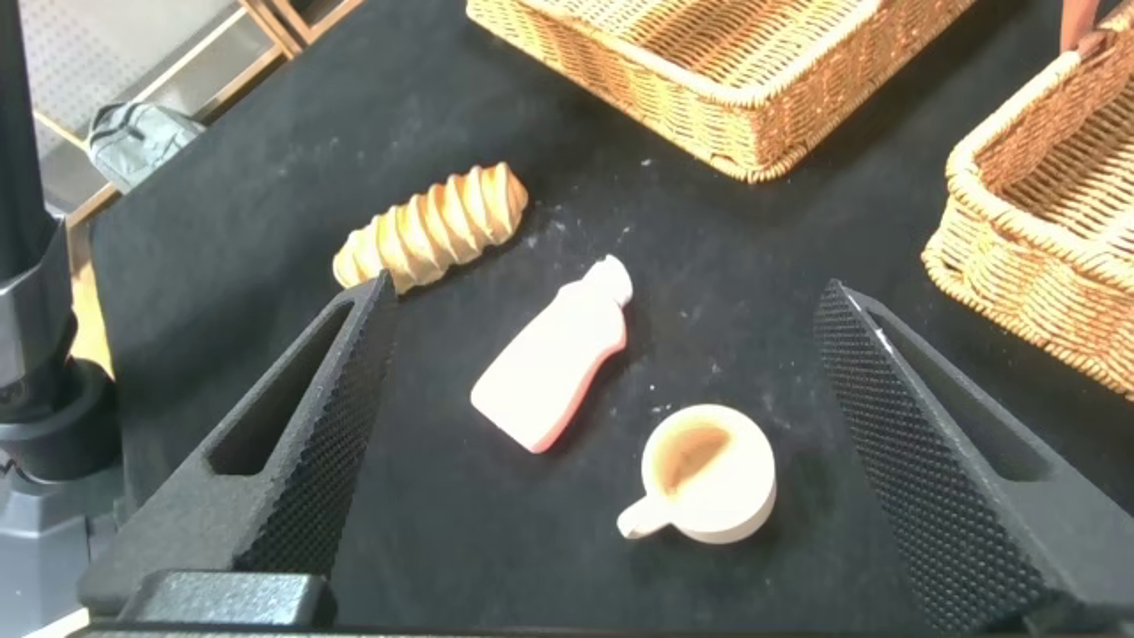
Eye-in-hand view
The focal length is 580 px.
<question>Quick check: width of the bottle at (x=534, y=383) (centimetres)?</question>
<answer>about 4.8 centimeters</answer>
<question>Quick check: width of the small cup at (x=706, y=458) (centimetres)?</question>
<answer>about 5.6 centimeters</answer>
<question>Quick check: width of the ridged orange-and-white bread roll at (x=434, y=231) (centimetres)?</question>
<answer>about 5.6 centimeters</answer>
<question>I'd like the real length of the bottle at (x=534, y=383), please. (in centimetres)</question>
<answer>about 11.2 centimeters</answer>
<question>What size is the ridged orange-and-white bread roll at (x=434, y=231) along its longest edge (centimetres)?</question>
<answer>about 14.7 centimeters</answer>
